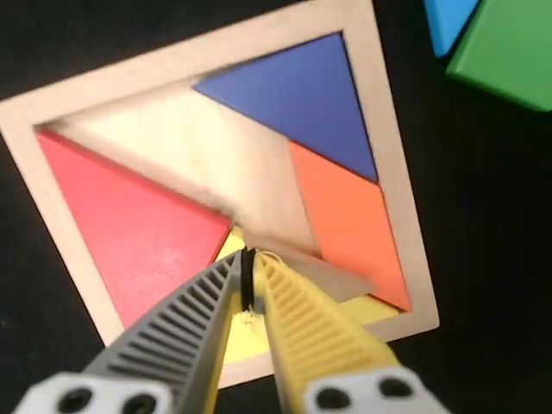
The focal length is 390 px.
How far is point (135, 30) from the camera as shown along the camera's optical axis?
124 mm

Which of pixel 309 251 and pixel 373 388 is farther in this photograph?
pixel 309 251

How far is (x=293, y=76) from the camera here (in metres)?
0.13

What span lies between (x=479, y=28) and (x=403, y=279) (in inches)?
3.35

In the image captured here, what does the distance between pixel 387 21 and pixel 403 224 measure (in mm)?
67

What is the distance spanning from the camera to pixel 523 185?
0.14m

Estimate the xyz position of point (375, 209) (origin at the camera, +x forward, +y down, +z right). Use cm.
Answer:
(13.7, 0.2, 3.8)

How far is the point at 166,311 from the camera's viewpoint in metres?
0.10

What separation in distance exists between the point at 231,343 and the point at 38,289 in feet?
0.24

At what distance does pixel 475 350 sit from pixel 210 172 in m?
0.12

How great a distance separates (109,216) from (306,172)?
0.07m

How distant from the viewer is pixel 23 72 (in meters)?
0.13

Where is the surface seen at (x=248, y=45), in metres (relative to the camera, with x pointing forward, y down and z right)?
(0.123, -0.049, -0.006)

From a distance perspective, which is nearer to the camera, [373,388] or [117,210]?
[373,388]

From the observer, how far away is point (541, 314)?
15.0 cm

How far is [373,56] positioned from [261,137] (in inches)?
1.72

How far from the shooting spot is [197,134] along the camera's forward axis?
131mm

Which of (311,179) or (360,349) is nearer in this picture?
(360,349)

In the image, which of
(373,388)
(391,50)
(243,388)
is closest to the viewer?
(373,388)

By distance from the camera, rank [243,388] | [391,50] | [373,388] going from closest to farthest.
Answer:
[373,388]
[391,50]
[243,388]

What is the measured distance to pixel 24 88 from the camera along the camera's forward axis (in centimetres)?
12.9

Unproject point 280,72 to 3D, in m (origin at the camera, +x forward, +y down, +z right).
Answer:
(0.125, -0.041, 0.004)

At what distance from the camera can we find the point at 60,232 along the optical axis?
13.4 centimetres
